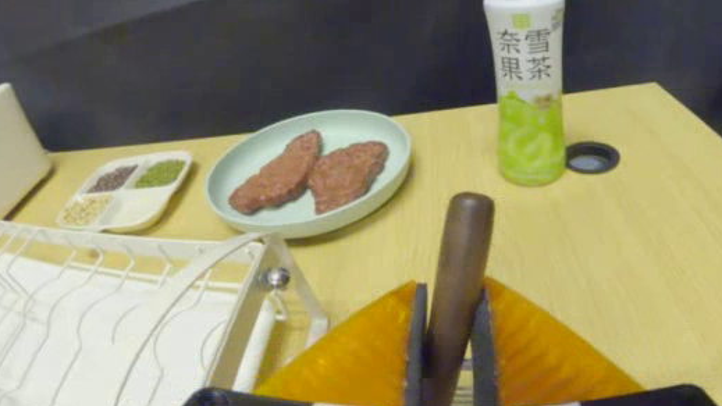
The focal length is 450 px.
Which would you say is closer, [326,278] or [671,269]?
[671,269]

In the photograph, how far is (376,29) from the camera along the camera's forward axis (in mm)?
533

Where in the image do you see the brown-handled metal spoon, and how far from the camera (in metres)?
(456, 280), 0.125 metres

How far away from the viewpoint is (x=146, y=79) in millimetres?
621

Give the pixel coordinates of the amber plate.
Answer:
(313, 206)

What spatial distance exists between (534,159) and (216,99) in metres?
0.485

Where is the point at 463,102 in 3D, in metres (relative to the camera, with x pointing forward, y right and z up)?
(0.581, 0.138, 0.155)

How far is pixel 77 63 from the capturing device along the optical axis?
0.614 meters

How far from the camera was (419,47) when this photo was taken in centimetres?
54.1

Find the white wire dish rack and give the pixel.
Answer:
[77, 337]

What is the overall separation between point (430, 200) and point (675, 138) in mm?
231

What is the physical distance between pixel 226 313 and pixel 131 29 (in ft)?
1.742

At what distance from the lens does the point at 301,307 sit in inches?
11.47

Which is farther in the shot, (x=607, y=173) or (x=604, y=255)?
(x=607, y=173)

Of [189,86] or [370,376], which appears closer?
[370,376]

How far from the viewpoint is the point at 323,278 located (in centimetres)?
31.5

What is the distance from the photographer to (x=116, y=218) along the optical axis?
41.9cm

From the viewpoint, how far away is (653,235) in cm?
25.3

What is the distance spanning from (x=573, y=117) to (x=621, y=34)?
8.67 inches

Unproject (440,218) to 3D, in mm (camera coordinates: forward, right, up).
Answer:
(339, 59, -15)
